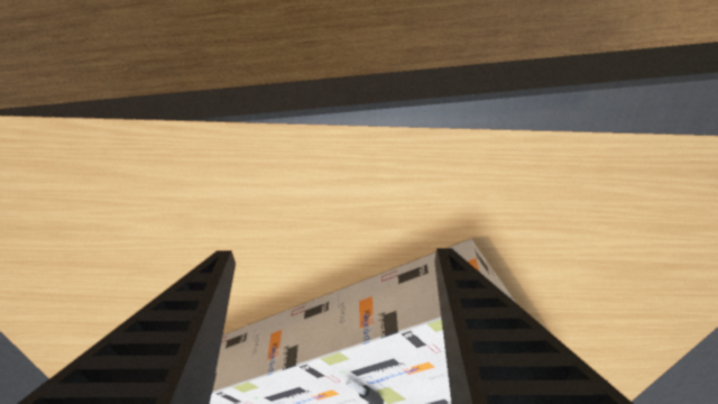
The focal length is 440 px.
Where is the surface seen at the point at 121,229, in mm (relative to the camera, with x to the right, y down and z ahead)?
(-127, 15, 235)

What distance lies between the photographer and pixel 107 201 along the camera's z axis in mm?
220

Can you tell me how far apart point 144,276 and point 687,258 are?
1.056ft

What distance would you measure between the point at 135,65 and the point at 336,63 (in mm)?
483

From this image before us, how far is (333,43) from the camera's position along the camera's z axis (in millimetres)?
1018

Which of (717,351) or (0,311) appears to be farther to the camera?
(717,351)

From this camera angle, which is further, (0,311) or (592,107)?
(0,311)

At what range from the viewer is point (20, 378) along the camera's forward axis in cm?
35.8

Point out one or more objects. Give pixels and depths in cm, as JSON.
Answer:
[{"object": "box", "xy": [348, 342], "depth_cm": 24.4}, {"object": "plug", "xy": [366, 392], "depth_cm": 26.9}]

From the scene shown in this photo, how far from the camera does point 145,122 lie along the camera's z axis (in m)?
0.19

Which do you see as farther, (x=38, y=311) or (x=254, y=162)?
(x=38, y=311)

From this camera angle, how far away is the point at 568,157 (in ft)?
0.67

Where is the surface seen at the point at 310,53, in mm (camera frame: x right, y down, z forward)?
(-115, -351, 1034)

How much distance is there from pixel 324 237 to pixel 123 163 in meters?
0.10

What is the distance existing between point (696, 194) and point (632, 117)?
6.9 cm

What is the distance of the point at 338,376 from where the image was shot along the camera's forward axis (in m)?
0.27

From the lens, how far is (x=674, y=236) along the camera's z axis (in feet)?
0.80

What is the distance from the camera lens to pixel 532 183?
0.21 m
